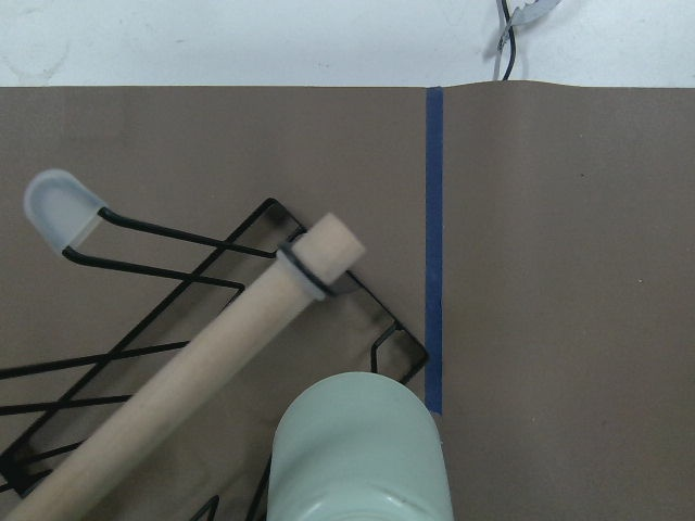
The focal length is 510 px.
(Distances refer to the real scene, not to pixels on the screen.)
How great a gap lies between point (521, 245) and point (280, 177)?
150mm

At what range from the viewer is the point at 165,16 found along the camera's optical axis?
0.411 metres

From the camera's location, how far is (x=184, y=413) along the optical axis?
0.406ft

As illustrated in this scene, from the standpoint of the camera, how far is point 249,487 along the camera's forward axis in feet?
0.979

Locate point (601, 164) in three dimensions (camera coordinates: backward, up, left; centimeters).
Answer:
(-29.9, 5.9, -15.0)

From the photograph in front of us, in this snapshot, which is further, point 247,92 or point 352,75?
point 352,75

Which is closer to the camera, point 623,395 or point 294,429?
point 294,429

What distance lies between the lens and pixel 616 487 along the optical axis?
29.0 centimetres

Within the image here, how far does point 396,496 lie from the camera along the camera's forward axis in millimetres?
141

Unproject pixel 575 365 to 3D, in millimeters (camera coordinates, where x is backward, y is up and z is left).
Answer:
(-295, -59, -132)

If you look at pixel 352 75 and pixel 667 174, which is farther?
pixel 352 75

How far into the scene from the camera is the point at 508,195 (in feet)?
0.985

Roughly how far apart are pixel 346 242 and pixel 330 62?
31.7 centimetres

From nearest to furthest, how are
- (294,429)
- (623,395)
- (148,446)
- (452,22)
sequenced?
(148,446) < (294,429) < (623,395) < (452,22)

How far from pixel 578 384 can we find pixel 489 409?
54mm

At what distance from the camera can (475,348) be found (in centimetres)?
29.7

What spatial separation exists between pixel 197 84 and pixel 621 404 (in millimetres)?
379

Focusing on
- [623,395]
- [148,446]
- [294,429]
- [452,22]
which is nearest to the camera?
[148,446]

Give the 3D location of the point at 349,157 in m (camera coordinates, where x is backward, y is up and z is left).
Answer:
(-0.306, 0.064, -0.001)

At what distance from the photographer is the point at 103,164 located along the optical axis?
1.030 ft

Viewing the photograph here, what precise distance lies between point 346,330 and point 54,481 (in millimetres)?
192

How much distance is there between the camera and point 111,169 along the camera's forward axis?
0.314 metres

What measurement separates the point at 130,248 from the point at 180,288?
1.58 inches
